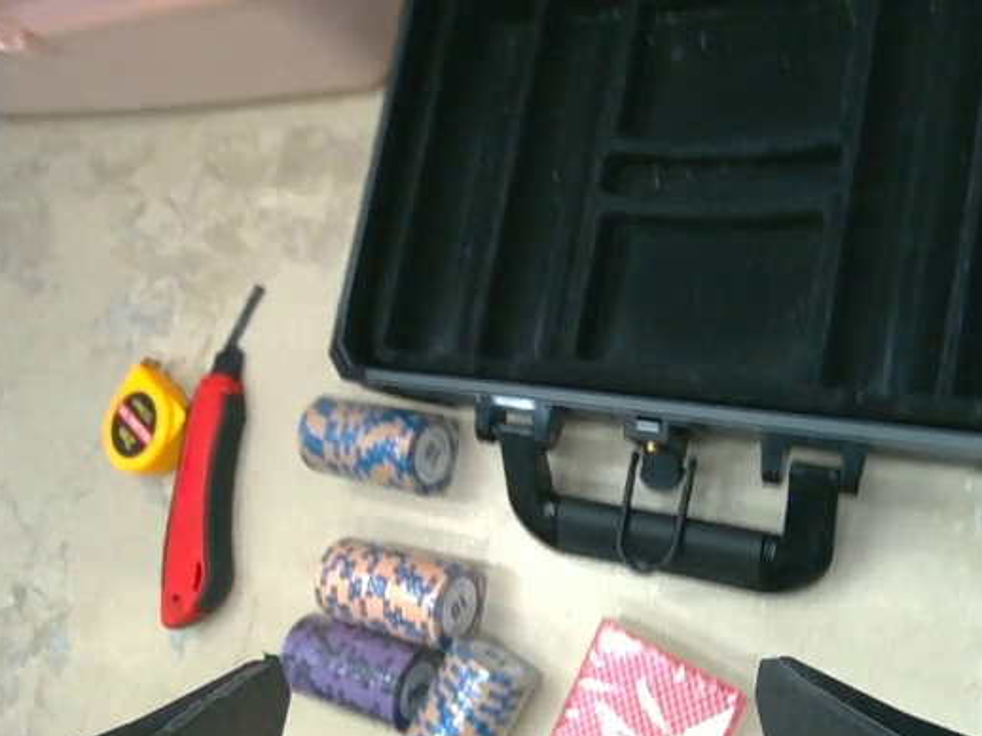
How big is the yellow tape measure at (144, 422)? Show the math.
Physical size ~ 6.9 cm
Endpoints: (136, 473), (155, 361)
Size in pixels = sqrt((155 - 136)**2 + (473 - 361)**2) = 114 px
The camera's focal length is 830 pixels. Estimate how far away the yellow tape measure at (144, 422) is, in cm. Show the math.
Depth = focal length * physical size / size in pixels = 830 * 6.9 / 114 = 50.2 cm
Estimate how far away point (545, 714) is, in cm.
36.4
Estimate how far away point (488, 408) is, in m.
0.345
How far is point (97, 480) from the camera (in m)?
0.521
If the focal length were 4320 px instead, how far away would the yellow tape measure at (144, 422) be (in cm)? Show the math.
Depth = focal length * physical size / size in pixels = 4320 * 6.9 / 114 = 261.5 cm
